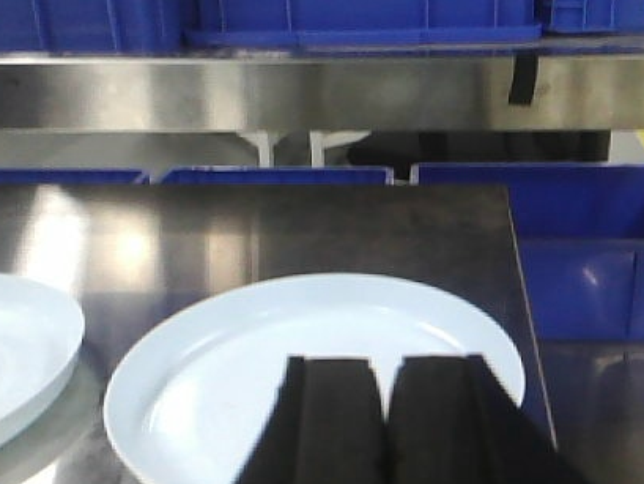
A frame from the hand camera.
Find how much deeper pixel (539, 74) is than pixel (158, 391) in this image.
[A] 63.3 centimeters
[B] 27.1 centimeters
[C] 17.8 centimeters
[D] 41.4 centimeters
Answer: C
From the camera, how far is pixel (299, 242)?
[A] 77.4 centimeters
[B] 37.0 centimeters
[C] 25.6 centimeters
[D] 53.5 centimeters
Answer: D
depth from camera for pixel (636, 289)
[A] 343.1 centimeters
[B] 222.4 centimeters
[C] 93.5 centimeters
[D] 144.2 centimeters
Answer: C
Compute the depth of pixel (498, 437) in camera coordinates.
[A] 9.3 centimeters
[B] 16.7 centimeters
[C] 5.2 centimeters
Answer: A
